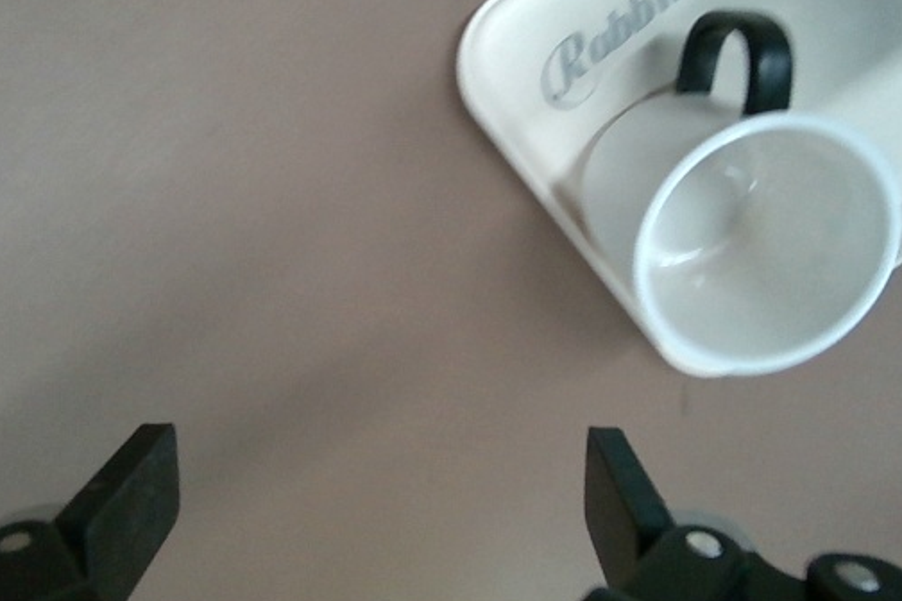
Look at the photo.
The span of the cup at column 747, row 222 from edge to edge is 9.1 cm.
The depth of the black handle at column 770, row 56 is 23.2 cm.
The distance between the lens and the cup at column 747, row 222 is 32.5 cm.
